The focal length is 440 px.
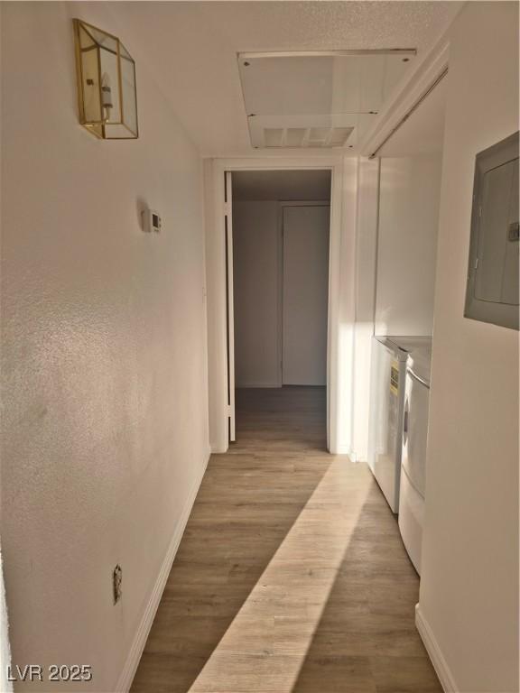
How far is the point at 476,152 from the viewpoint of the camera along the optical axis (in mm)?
1303

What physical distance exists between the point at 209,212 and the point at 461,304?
2.39m

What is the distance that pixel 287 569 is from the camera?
7.16 feet

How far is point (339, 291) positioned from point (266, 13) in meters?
2.15

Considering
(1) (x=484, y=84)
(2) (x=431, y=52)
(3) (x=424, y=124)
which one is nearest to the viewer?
(1) (x=484, y=84)

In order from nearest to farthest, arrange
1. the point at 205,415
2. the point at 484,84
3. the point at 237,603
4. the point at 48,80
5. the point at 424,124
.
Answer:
1. the point at 48,80
2. the point at 484,84
3. the point at 237,603
4. the point at 424,124
5. the point at 205,415

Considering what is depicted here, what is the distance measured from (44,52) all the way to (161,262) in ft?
3.55

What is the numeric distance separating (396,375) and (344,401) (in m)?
1.00

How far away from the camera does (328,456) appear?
3520mm

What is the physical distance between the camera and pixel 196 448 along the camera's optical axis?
9.79 feet

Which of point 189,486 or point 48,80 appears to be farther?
point 189,486

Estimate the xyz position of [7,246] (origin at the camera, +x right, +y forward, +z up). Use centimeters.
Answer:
(-49, 85, 19)

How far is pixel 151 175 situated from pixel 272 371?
12.4 feet

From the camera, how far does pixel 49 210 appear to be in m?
1.01

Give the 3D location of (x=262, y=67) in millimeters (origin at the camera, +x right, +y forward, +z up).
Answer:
(9, 1759, 1112)

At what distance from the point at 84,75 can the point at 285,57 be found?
86 centimetres

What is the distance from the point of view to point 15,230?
88cm

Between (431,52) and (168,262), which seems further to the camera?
(168,262)

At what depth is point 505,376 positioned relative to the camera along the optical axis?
3.74ft

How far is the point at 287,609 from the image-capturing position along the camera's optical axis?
76.0 inches

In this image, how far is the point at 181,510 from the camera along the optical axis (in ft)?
8.09

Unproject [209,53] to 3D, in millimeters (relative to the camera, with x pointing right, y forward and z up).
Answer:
(-189, 1672, 1108)

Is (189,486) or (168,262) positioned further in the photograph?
(189,486)
